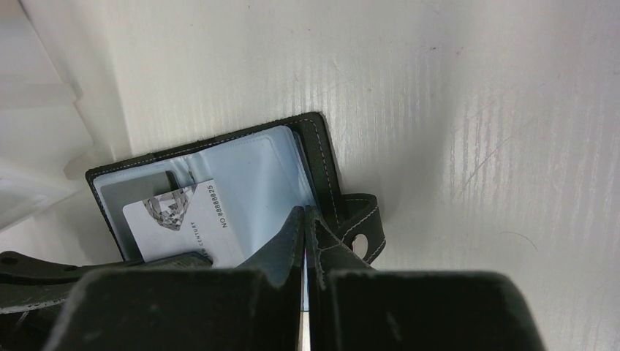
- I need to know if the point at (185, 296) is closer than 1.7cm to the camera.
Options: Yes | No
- No
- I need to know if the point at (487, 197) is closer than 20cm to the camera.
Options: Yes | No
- Yes
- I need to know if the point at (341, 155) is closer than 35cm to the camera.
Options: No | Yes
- Yes
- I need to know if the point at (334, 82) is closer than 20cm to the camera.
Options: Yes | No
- Yes
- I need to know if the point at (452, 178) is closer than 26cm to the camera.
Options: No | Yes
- Yes
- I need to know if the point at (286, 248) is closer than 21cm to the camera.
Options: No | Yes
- Yes
